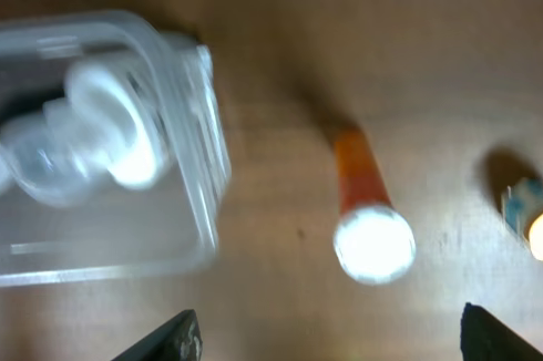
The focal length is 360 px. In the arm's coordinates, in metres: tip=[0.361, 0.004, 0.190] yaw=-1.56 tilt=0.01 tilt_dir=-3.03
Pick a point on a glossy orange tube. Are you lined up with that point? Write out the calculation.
Glossy orange tube: pixel (362, 192)
Spot straight below the gripper: (318, 132)
Error right in the image ~ 0.022 m
Error up in the image ~ 0.000 m
Image right, in the arm's axes = (cos(yaw), sin(yaw)) = (cos(-1.56), sin(-1.56)) = (0.011, -1.000)
Image up, in the arm's axes = (-sin(yaw), cos(yaw)) = (1.000, 0.011)
Move = error right * image right + error up * image up = 0.022 * (0.011, -1.000) + 0.000 * (1.000, 0.011) = (0.000, -0.022) m
New position = tip + move = (0.361, 0.004) + (0.000, -0.022) = (0.361, -0.018) m
Distance to move = sqrt(0.000**2 + (-0.022)**2) = 0.022 m
Lined up (within 0.02 m)? 0.022 >= 0.02, so no
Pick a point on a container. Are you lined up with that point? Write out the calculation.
Container: pixel (134, 233)
Spot straight below the gripper: (318, 132)
Error right in the image ~ -0.164 m
Error up in the image ~ -0.093 m
Image right, in the arm's axes = (cos(yaw), sin(yaw)) = (cos(-1.56), sin(-1.56)) = (0.011, -1.000)
Image up, in the arm's axes = (-sin(yaw), cos(yaw)) = (1.000, 0.011)
Move = error right * image right + error up * image up = -0.164 * (0.011, -1.000) + (-0.093) * (1.000, 0.011) = (-0.095, 0.163) m
New position = tip + move = (0.361, 0.004) + (-0.095, 0.163) = (0.266, 0.167) m
Distance to move = sqrt((-0.095)**2 + 0.163**2) = 0.189 m
Lined up (within 0.02 m)? 0.189 >= 0.02, so no
